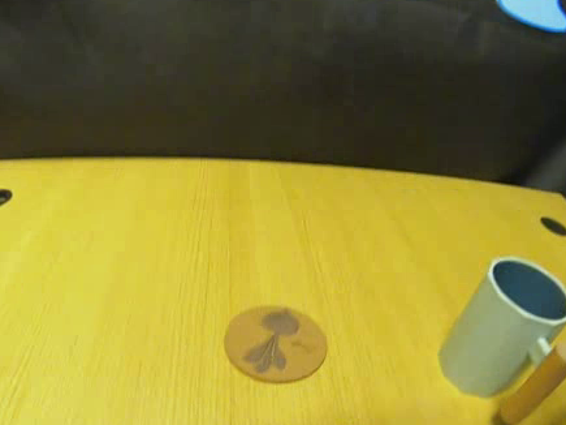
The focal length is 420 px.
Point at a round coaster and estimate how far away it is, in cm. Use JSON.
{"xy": [272, 342], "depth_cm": 30.0}
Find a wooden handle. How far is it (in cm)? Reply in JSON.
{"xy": [526, 396], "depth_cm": 21.0}
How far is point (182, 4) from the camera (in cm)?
40.1
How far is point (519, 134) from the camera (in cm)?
52.5
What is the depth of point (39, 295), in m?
0.332
